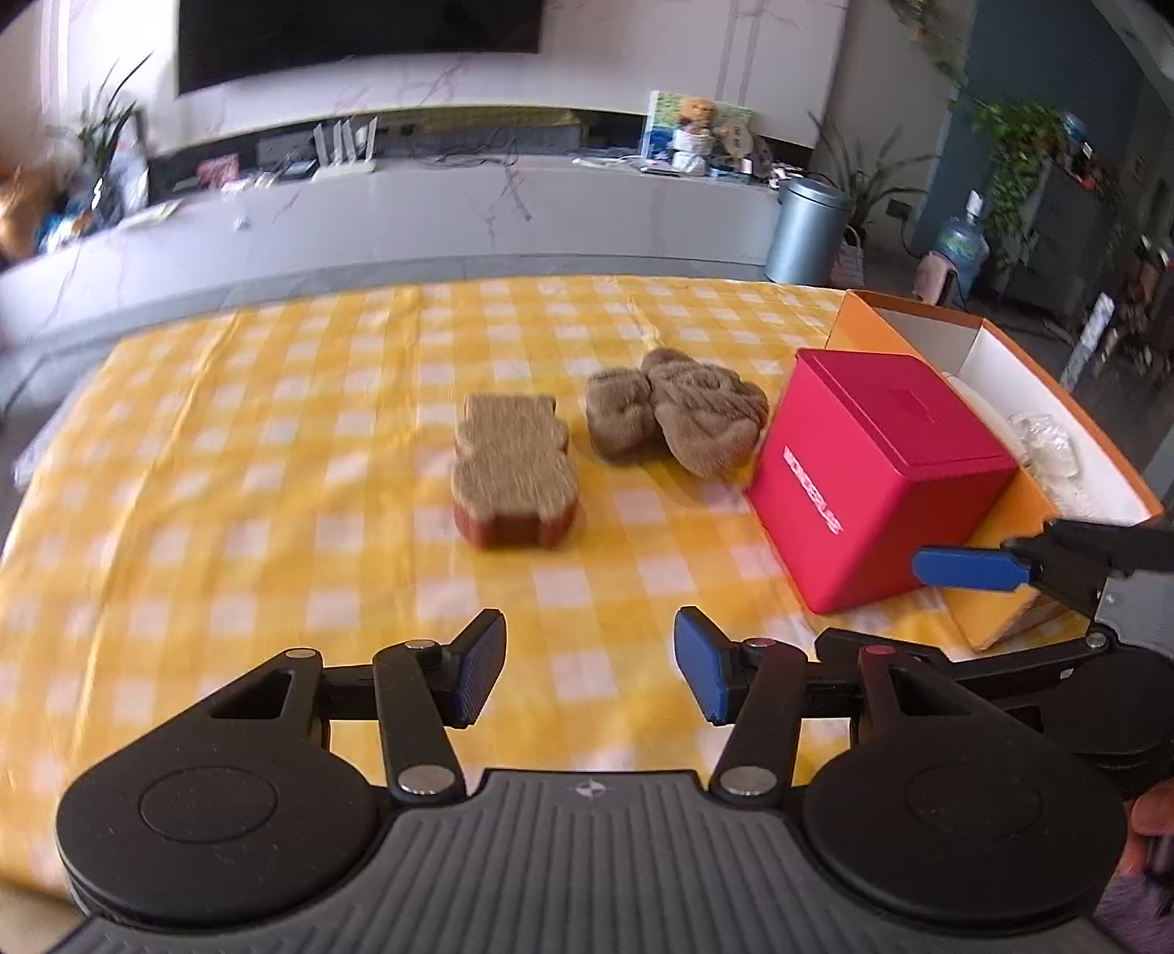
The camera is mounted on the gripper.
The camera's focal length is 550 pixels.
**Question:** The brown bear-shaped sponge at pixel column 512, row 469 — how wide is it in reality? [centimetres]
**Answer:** Close to 7.3 cm.

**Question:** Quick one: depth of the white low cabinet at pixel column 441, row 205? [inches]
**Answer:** Roughly 57.2 in.

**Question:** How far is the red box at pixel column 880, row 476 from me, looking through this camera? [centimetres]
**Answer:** Maybe 24.2 cm.

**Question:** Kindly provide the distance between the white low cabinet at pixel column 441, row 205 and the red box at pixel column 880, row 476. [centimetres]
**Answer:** approx 159.3 cm

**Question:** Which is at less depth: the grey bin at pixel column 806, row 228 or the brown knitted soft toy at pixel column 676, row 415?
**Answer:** The brown knitted soft toy is the nearer one.

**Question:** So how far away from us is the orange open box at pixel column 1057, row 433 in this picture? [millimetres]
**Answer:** Approximately 346 mm.

